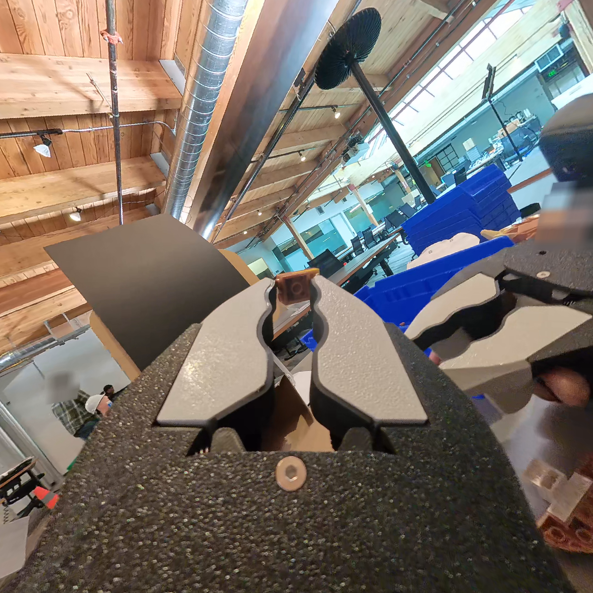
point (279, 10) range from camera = 1.97 m
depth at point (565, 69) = 4.49 m
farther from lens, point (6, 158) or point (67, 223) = point (67, 223)
